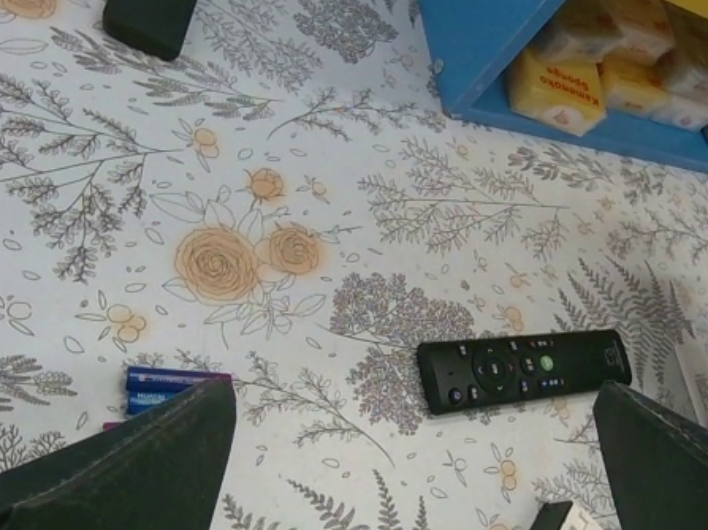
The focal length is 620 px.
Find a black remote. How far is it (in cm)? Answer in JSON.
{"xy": [494, 371], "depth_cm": 34.2}
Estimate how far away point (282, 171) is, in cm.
33.5
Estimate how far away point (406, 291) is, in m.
0.349
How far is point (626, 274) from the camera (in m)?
0.457
